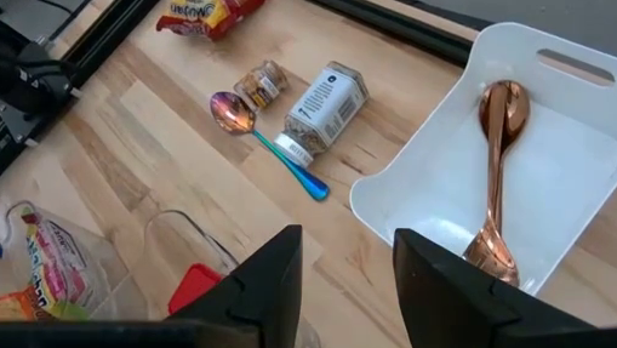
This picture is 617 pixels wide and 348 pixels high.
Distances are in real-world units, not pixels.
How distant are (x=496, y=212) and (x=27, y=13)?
376.5cm

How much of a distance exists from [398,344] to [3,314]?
1.257 feet

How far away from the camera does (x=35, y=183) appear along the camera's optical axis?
0.597 meters

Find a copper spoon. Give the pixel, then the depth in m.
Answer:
(496, 187), 0.318 m

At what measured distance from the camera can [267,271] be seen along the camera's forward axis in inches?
3.01

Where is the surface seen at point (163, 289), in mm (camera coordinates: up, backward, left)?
(-126, -429, 159)

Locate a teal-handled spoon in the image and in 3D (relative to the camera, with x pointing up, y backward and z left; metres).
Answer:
[308,180], at (-0.006, -0.409, 0.000)

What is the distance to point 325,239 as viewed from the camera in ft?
1.250

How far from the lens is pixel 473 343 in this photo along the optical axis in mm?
63

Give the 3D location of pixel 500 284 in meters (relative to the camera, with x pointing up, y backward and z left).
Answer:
(-0.020, -0.070, -0.035)

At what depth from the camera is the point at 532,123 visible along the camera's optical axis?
0.343 metres

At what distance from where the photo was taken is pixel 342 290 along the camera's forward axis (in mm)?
355

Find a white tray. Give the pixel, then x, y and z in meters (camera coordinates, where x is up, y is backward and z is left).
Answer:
(604, 164), at (0.008, -0.309, -0.237)

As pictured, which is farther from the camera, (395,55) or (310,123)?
(395,55)

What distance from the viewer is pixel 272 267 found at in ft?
0.255

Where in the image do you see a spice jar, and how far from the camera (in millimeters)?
(325, 104), 391 millimeters

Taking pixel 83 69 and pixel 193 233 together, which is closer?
pixel 193 233

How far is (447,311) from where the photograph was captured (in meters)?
0.071

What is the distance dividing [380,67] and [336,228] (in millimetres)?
188

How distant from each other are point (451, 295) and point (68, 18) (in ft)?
10.436
